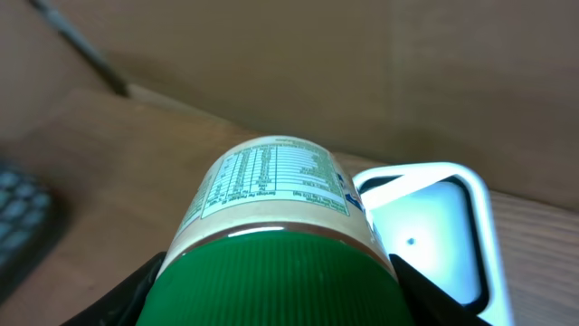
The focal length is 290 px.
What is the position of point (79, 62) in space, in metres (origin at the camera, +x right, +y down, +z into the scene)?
(-0.508, -0.243, 0.711)

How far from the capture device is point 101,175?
462 mm

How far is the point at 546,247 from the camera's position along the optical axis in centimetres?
22.6

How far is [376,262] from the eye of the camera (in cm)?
6.8

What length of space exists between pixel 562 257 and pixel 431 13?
0.676 ft

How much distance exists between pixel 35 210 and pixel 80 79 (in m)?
0.491

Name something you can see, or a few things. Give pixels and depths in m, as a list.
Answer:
- jar (270, 196): 0.075 m
- green lid (281, 281): 0.055 m

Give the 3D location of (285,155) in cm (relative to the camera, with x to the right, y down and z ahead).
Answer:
(0.0, -0.2, 9.5)

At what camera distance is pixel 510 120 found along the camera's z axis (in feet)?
0.670

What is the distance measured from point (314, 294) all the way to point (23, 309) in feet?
1.534

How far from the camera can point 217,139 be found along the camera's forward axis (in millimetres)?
425

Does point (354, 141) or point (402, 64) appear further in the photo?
point (354, 141)

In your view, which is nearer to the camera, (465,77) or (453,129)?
(465,77)

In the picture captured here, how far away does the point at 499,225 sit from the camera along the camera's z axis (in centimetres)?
24.4

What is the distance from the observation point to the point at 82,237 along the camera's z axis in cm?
39.3

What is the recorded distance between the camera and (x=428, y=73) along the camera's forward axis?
0.211 meters

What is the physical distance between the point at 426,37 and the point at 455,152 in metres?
0.114

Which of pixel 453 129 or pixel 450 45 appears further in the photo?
pixel 453 129
